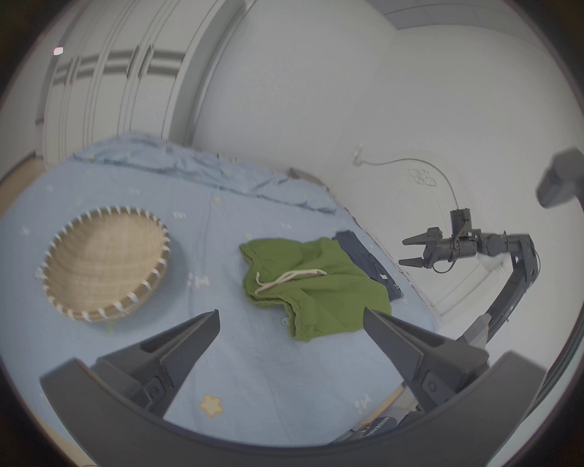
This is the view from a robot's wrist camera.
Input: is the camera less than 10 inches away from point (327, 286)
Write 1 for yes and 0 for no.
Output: 0
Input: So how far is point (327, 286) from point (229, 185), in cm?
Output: around 61.5 centimeters
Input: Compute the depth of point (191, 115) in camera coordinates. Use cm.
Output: around 112.7 centimeters
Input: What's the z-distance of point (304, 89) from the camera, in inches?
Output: around 50.7 inches
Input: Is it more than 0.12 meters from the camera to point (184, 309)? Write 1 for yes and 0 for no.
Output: 1
